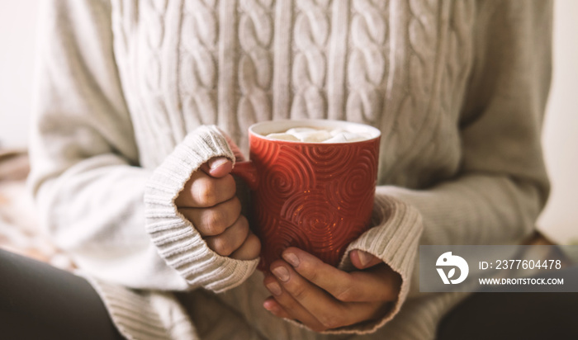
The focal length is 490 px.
* **the red mug at <309, 189> span across (metres):** 0.096
* **the mug rim longest visible dimension (metres):** 0.093
* **the mug rim depth (from camera) (metres):** 0.358
* **Euclidean distance the red mug at <309, 189> to the mug rim at <313, 122> (metres):** 0.067
